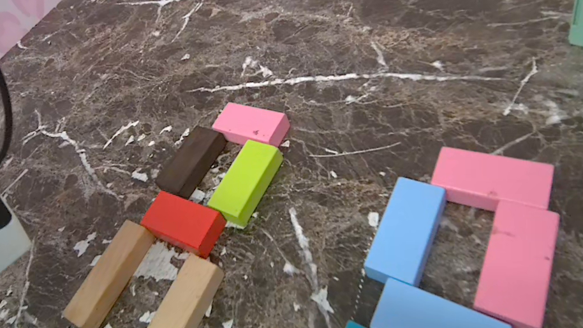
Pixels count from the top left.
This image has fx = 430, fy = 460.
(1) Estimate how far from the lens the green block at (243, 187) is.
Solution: 315mm
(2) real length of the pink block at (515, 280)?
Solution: 60mm
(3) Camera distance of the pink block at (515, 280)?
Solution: 214mm
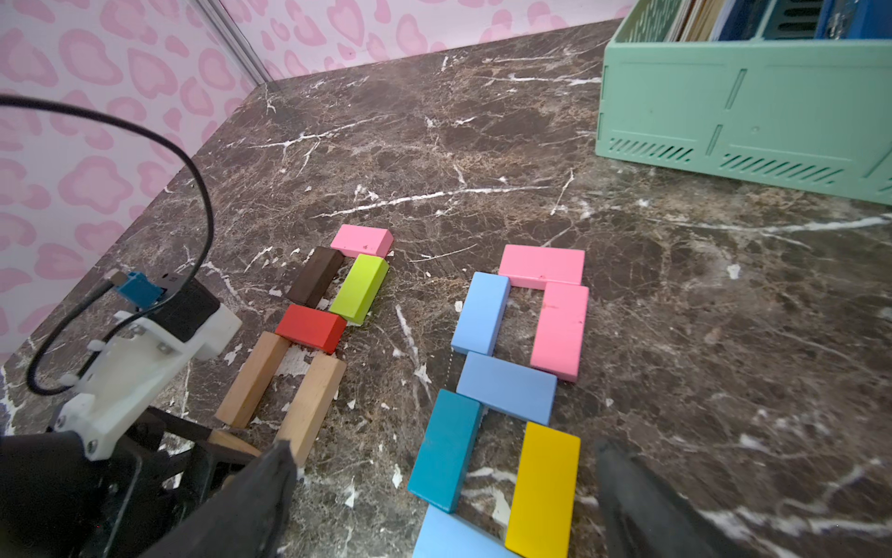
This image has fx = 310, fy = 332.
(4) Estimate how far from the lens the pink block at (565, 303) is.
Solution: 218mm
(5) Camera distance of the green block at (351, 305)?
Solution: 279mm
